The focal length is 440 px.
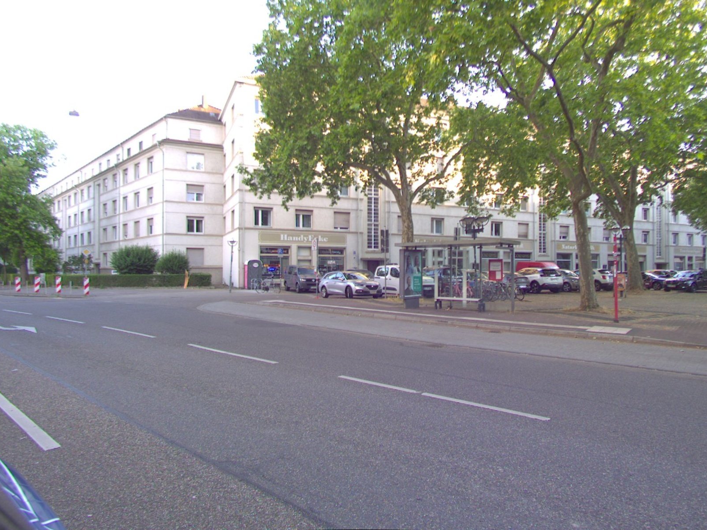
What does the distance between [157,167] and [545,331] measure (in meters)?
41.5

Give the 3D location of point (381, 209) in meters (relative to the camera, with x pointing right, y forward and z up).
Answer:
(2.65, 41.35, 5.12)

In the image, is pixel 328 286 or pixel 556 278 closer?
pixel 328 286

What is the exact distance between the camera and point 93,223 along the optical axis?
193ft

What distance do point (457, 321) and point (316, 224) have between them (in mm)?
26386

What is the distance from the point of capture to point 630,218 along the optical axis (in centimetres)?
2771

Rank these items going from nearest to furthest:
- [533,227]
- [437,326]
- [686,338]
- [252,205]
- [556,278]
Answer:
1. [686,338]
2. [437,326]
3. [556,278]
4. [252,205]
5. [533,227]

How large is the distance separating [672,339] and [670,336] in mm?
373

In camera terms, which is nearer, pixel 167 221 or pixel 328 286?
pixel 328 286

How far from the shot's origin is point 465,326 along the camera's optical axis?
43.0 ft

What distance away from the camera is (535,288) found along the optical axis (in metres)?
27.5

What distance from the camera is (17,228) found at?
4532 cm

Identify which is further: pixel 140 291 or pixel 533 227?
pixel 533 227

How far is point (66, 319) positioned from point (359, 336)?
33.8 feet

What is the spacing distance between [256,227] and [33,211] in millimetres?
27514

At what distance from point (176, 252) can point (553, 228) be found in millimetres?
40710

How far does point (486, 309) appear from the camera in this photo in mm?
15845

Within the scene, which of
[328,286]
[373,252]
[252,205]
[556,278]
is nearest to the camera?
[328,286]

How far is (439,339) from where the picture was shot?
10.8 metres

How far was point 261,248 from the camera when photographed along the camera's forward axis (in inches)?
1444

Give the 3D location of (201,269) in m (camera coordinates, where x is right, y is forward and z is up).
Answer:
(-14.76, 43.15, -0.39)

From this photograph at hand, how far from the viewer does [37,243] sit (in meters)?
48.0

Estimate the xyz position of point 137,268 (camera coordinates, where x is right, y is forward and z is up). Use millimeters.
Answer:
(-18230, 37666, -289)
